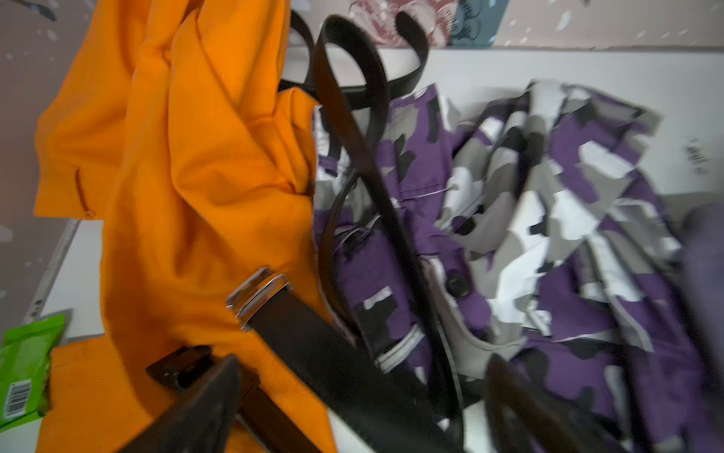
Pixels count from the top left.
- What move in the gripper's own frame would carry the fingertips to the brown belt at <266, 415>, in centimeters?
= 7.5 left, 13.4 down, 5.4 forward
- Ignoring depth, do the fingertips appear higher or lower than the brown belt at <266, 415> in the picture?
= Higher
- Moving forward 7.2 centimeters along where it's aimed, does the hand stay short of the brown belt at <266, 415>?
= No
